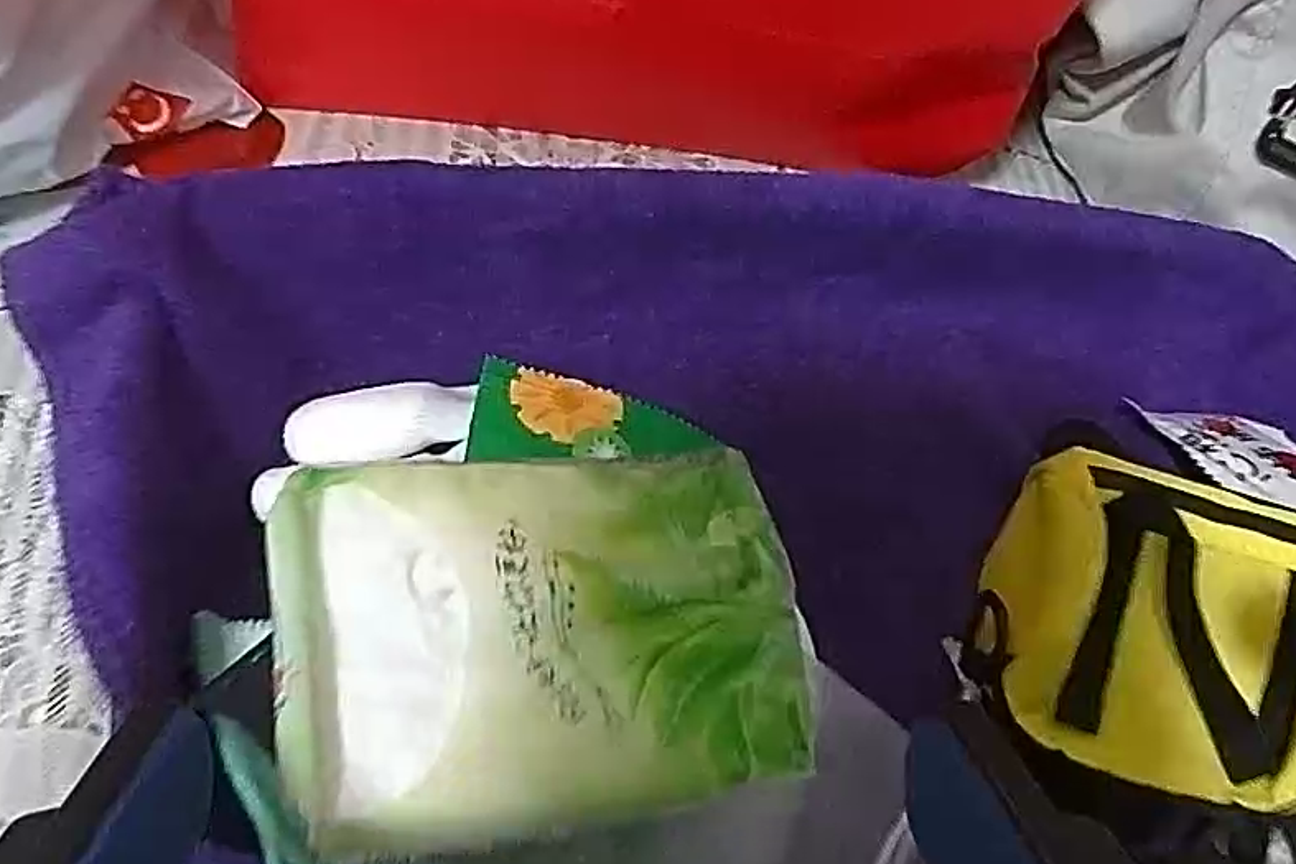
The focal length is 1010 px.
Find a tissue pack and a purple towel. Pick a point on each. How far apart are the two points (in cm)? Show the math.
Tissue pack: pixel (544, 642), depth: about 13.4 cm
Purple towel: pixel (741, 321), depth: about 24.6 cm
Offset across the image: about 7.4 cm
Depth offset = 24.6 - 13.4 = 11.2 cm
Straight-line distance = sqrt(offset across the image^2 + depth offset^2) = sqrt(7.4^2 + 11.2^2) = 13.4 cm
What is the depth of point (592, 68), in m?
0.25
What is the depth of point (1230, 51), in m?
0.25
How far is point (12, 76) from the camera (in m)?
0.20
